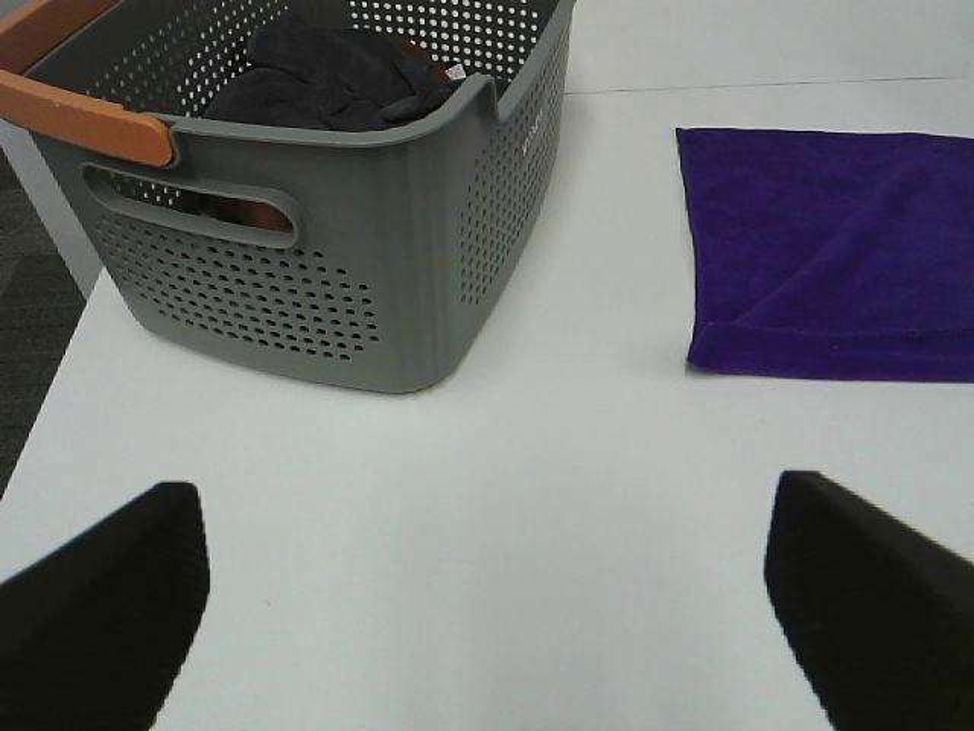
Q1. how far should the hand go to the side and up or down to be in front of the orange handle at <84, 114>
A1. left: 17.2 centimeters and up: 4.4 centimeters

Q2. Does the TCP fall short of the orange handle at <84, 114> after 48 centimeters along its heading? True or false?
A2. false

